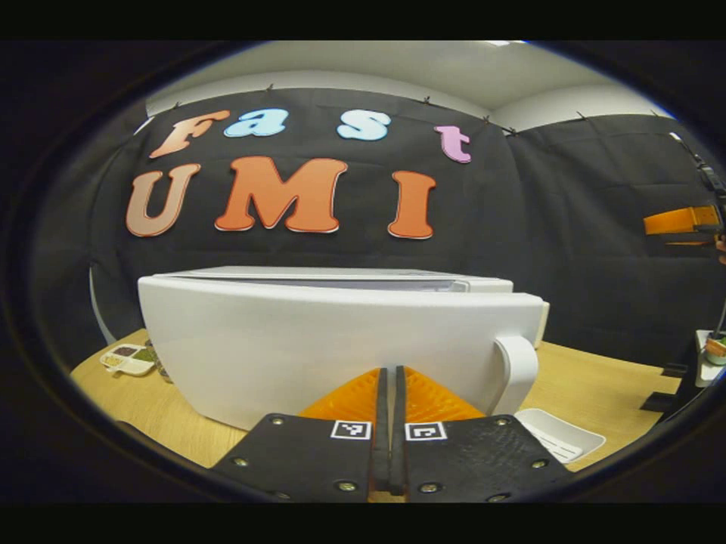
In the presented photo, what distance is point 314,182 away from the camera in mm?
708

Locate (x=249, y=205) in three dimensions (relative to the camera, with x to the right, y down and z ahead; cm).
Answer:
(-35.3, -23.3, 66.5)

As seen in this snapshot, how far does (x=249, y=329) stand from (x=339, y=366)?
0.212 feet

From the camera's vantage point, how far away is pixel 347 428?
2.72 inches

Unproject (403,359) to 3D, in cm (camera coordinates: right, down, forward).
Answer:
(2.5, 6.2, 14.2)

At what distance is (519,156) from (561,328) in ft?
3.298

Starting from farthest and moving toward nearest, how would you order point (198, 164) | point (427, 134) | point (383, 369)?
point (427, 134)
point (198, 164)
point (383, 369)

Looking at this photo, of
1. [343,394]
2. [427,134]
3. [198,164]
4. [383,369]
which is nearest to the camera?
[343,394]

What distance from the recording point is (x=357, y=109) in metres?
0.730

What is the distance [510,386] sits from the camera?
0.370 feet

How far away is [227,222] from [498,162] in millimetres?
1184

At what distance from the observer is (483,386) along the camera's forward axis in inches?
5.54

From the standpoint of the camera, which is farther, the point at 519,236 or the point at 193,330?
the point at 519,236

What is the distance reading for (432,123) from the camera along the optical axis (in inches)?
32.26

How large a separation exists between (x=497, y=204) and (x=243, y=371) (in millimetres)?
1119

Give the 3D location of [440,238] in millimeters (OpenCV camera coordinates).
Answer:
(285, -143, 855)

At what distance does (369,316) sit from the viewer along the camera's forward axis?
0.140 metres

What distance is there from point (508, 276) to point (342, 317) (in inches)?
42.21

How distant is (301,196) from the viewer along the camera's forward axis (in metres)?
0.703

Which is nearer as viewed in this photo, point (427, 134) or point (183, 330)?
point (183, 330)

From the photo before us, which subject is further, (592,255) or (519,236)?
(519,236)

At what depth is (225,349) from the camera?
0.145 metres

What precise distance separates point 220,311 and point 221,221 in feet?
2.122
